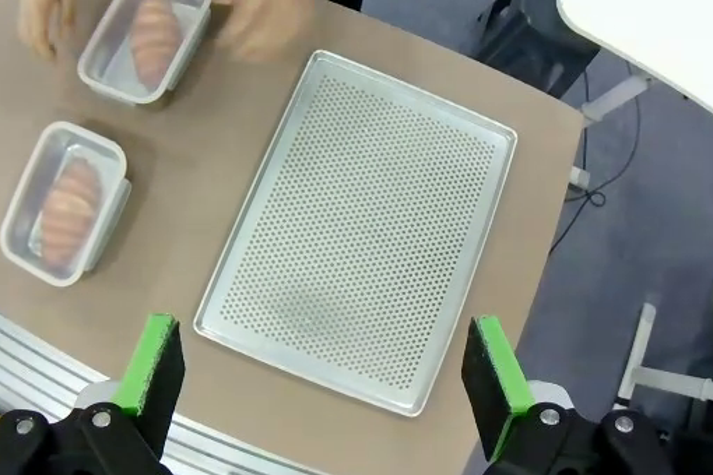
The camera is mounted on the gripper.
The breadth of the perforated metal tray at 343,277 is about 30.8 centimeters.
The estimated distance from the perforated metal tray at 343,277 to the bread at 157,32 is 42.5 centimeters.
The distance from the camera to the bread at 157,32 is 67.4 centimeters.
